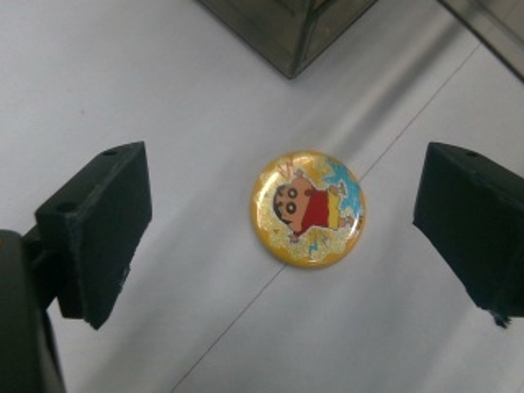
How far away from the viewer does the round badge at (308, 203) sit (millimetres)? 129 mm
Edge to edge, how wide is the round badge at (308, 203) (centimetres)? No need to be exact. 4 cm
